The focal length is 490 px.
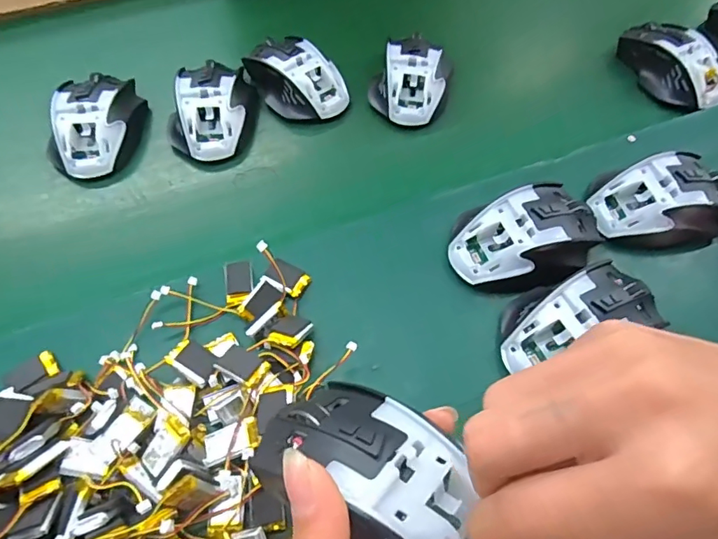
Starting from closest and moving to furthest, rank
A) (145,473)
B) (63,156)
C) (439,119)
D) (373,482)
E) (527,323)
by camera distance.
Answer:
(373,482), (145,473), (527,323), (63,156), (439,119)

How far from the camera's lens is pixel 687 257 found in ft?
1.261

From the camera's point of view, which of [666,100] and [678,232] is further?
[666,100]

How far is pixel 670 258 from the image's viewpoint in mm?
385

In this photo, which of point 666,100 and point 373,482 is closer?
point 373,482

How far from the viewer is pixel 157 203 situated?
41.9cm

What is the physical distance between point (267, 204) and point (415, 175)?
0.140 metres

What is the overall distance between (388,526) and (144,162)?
1.292 feet

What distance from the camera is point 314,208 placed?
435mm

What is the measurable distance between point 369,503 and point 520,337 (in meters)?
0.193

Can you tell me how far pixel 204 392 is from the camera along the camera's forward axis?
12.56 inches

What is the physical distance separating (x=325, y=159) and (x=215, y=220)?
0.380 ft

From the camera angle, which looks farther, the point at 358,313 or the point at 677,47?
the point at 677,47

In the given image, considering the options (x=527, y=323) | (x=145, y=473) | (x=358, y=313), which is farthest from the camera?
(x=358, y=313)

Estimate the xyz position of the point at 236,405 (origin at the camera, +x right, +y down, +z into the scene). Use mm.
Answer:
(-75, 83, 303)

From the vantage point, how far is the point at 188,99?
0.434m

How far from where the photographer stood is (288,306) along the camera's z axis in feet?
1.168

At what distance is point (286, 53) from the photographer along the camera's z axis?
0.466m

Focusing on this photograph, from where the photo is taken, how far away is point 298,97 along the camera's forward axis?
0.458 meters

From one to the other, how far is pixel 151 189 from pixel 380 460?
0.333m

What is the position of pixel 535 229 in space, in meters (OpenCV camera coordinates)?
(0.127, -0.029, 0.354)

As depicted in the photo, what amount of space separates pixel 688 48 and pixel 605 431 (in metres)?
0.507

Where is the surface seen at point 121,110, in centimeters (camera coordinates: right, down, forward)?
(-21.2, -14.2, 44.1)
